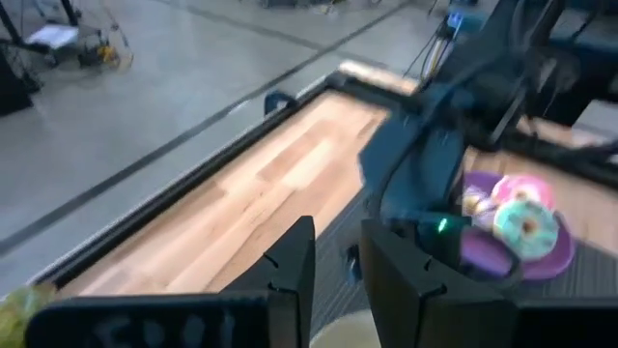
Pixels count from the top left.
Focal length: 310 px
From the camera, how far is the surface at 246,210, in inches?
20.1 in

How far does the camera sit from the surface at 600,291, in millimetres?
446 mm

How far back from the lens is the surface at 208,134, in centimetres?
231.4 cm

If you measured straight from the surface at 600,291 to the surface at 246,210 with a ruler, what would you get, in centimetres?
53.7 cm

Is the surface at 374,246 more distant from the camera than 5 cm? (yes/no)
yes

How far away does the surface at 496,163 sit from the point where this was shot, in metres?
0.689 m

